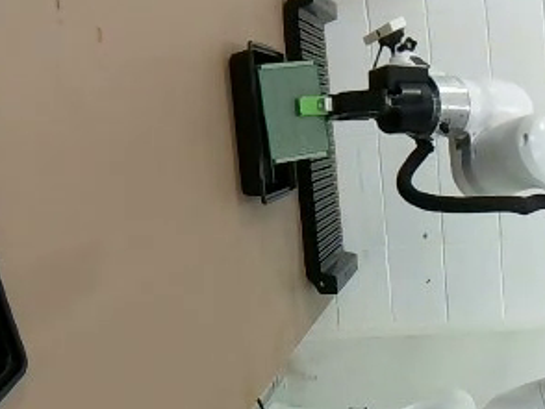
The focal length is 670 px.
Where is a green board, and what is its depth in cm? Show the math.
Location: (297, 136)
Opposite edges: (287, 64), (302, 157)
Apparent span = sqrt((302 - 287)**2 + (157 - 64)**2) = 94 px
Actual span ~ 11.9 cm
Distance = focal length * actual span / apparent span = 670 * 11.9 / 94 = 84.8 cm
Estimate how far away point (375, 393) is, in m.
2.336
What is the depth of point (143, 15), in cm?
52.1
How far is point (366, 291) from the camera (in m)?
2.303
